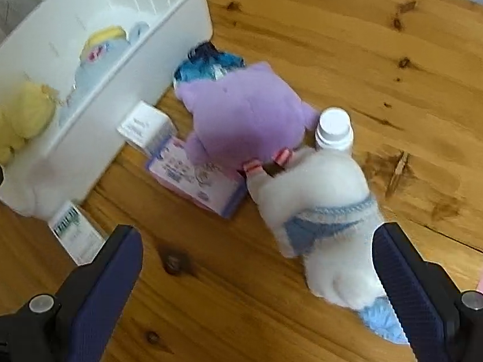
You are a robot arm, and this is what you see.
[request] Given a maximum jaw aperture of 0.16 m, is the purple plush at pixel (248, 114) narrow enough to be grasped between the jaws?
[reply] Yes.
[request] Someone wants to drag the white bottle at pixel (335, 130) to the purple plush at pixel (248, 114). Do they drag it right or left in the picture?
[reply] Left.
[request] Which side of the image would the purple plush at pixel (248, 114) move toward on its way to the yellow plush at pixel (7, 128), the left or the right?
[reply] Left.
